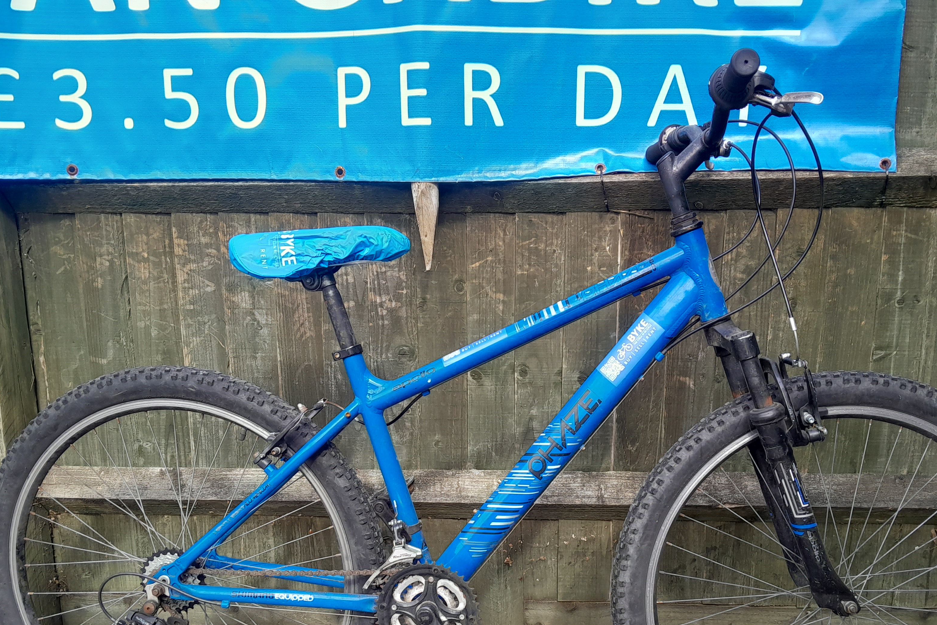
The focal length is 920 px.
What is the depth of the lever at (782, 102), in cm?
115.4
